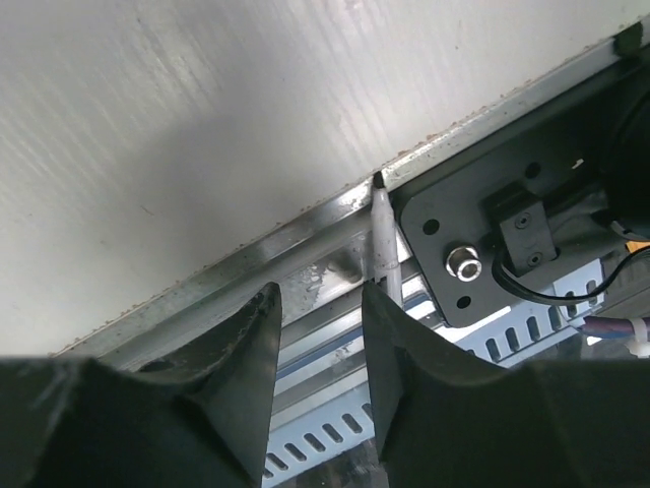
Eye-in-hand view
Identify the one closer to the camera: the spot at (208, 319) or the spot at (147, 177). The spot at (147, 177)
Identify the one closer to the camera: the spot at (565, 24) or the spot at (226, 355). The spot at (226, 355)
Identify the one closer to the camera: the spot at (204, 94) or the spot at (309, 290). The spot at (204, 94)
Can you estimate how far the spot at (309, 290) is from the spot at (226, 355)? About 7.5 cm
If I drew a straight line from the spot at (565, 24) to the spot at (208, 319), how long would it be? About 15.7 cm
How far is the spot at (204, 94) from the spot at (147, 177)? About 3.1 cm
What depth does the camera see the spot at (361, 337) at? About 16.7 cm
